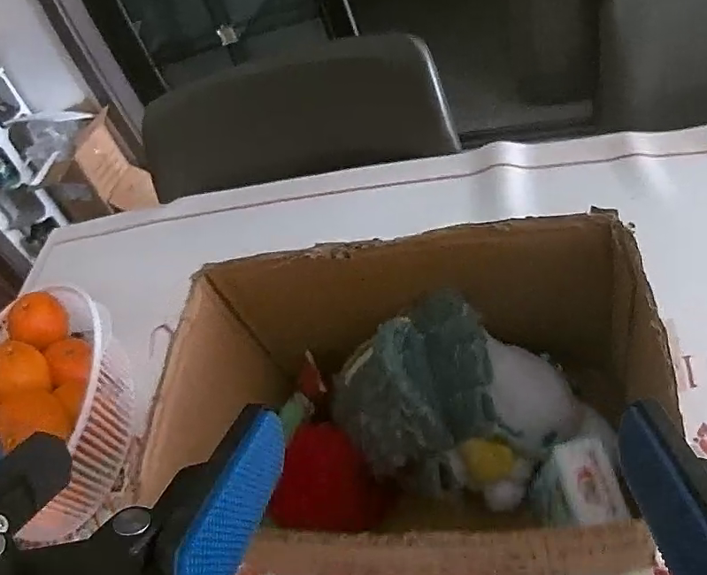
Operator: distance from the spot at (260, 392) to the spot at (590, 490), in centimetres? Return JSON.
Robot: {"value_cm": 21.6}
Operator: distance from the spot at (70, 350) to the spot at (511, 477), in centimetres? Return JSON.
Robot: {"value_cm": 41.1}
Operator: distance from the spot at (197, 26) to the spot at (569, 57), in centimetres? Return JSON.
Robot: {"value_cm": 113.3}
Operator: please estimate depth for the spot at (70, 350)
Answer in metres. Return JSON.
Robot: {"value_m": 0.475}
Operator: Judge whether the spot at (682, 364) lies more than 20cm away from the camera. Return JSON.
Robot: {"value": true}
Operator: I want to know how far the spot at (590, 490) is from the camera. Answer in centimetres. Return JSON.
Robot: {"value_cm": 22.7}
